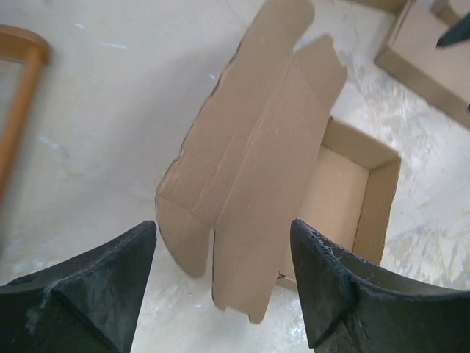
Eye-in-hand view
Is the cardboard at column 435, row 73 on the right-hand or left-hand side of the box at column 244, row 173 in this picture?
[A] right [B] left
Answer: A
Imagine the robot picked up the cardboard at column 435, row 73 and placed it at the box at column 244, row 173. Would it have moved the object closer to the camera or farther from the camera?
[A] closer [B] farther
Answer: A
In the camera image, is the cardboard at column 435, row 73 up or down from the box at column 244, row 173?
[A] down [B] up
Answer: B
